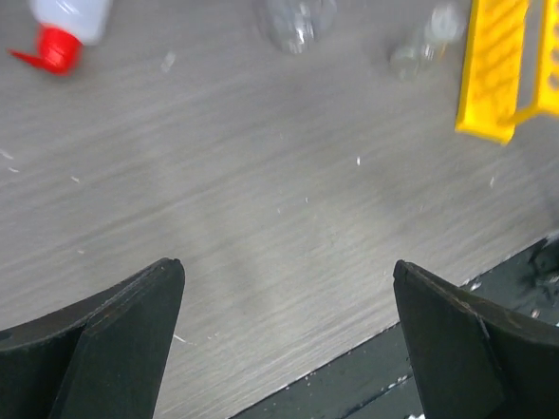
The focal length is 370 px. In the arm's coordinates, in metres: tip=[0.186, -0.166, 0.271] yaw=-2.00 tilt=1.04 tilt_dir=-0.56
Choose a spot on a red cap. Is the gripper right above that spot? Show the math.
Red cap: pixel (58, 45)
Spot straight below the gripper: (237, 274)
Error right in the picture ≈ -0.173 m
Error up in the picture ≈ 0.210 m
Picture right, in the arm's axes = (cos(yaw), sin(yaw)) = (cos(-2.00), sin(-2.00)) = (-0.416, -0.909)
Picture up, in the arm's axes = (-sin(yaw), cos(yaw)) = (0.909, -0.416)
Move = error right × picture right + error up × picture up = -0.173 × (-0.416, -0.909) + 0.210 × (0.909, -0.416) = (0.263, 0.070) m
Target = tip + move = (0.186, -0.166) + (0.263, 0.070) = (0.449, -0.096) m
Length of the move = √(0.263² + 0.070²) = 0.272 m
Lined up (within 0.02 m)? 0.272 ≥ 0.02, so no
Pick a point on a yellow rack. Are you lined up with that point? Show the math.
Yellow rack: pixel (488, 113)
Spot straight below the gripper: (237, 274)
Error right in the picture ≈ 0.312 m
Error up in the picture ≈ 0.202 m
Picture right, in the arm's axes = (cos(yaw), sin(yaw)) = (cos(-2.00), sin(-2.00)) = (-0.416, -0.909)
Picture up, in the arm's axes = (-sin(yaw), cos(yaw)) = (0.909, -0.416)
Move = error right × picture right + error up × picture up = 0.312 × (-0.416, -0.909) + 0.202 × (0.909, -0.416) = (0.054, -0.368) m
Target = tip + move = (0.186, -0.166) + (0.054, -0.368) = (0.240, -0.534) m
Length of the move = √(0.054² + (-0.368)²) = 0.372 m
Lined up (within 0.02 m)? 0.372 ≥ 0.02, so no
